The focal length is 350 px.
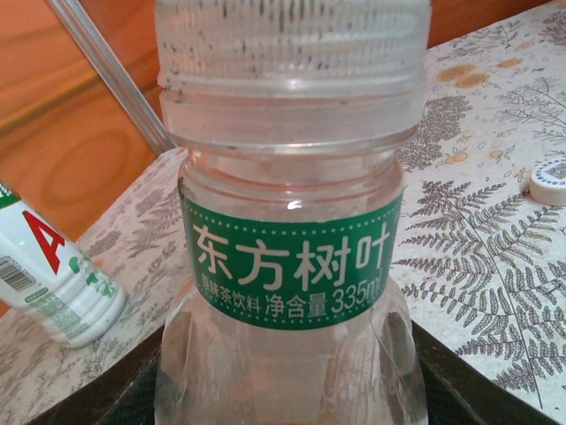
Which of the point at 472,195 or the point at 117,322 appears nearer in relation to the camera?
the point at 472,195

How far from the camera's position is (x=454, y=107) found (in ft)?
1.066

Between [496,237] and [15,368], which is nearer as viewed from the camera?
[496,237]

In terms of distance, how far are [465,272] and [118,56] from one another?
2.377 feet

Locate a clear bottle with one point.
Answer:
[292, 354]

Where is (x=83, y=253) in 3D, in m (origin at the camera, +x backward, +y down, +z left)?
(-0.294, 0.036, 0.172)

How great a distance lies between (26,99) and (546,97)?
2.257ft

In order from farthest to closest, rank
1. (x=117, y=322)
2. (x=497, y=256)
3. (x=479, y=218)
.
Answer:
(x=117, y=322) > (x=479, y=218) > (x=497, y=256)

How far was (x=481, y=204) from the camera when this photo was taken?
0.707ft

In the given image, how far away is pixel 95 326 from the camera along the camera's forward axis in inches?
11.16

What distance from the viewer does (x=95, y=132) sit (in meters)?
0.649

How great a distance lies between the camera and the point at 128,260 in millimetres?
388

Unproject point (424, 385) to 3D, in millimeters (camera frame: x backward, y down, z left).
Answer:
(-71, 36, -29)

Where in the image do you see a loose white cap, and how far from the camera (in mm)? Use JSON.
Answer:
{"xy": [553, 179], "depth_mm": 188}

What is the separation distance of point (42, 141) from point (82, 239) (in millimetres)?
185

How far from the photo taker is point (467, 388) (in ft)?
0.197

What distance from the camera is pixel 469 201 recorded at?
221 millimetres

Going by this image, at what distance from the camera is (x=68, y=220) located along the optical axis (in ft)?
1.887

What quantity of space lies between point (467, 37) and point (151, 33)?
0.521 meters

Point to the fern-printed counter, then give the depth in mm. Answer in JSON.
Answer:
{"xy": [478, 266], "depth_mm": 182}
